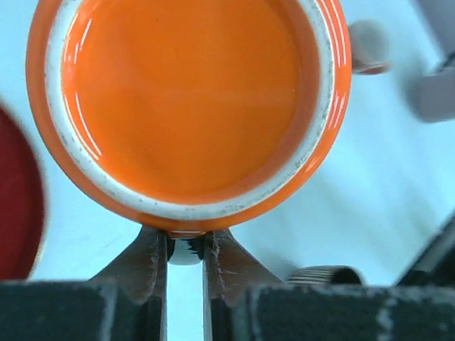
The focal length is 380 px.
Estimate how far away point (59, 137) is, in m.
0.093
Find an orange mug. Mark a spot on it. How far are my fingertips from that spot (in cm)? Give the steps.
Where the fingertips would meet: pixel (189, 209), depth ~ 14.9 cm
Orange mug: pixel (189, 64), depth ~ 9.7 cm
Forward = object depth - fingertip depth = 9.7 - 14.9 = -5.2 cm
Right of the fingertips ~ 0.1 cm
Down from the fingertips ~ -4.4 cm
Total distance = sqrt(forward**2 + right**2 + down**2) = sqrt((-5.2)**2 + 0.1**2 + (-4.4)**2) = 6.8 cm
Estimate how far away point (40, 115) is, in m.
0.093
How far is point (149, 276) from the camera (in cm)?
8.1
